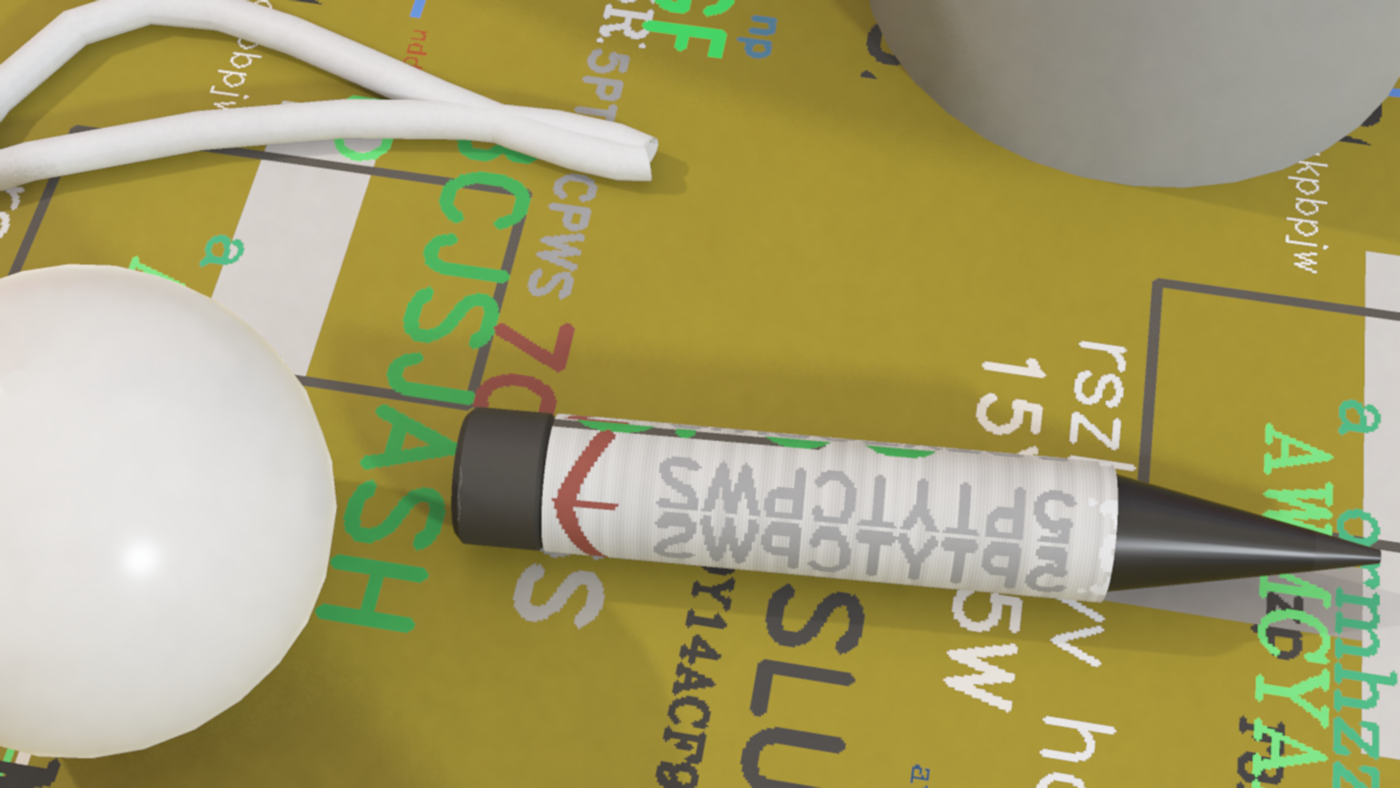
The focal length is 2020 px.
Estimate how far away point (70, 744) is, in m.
0.221
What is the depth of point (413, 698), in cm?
25.3
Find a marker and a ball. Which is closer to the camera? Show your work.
Marker: pixel (855, 509), depth ≈ 24.7 cm
Ball: pixel (146, 510), depth ≈ 21.0 cm
Depths: 21.0 < 24.7
Answer: ball
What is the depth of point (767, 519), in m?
0.248
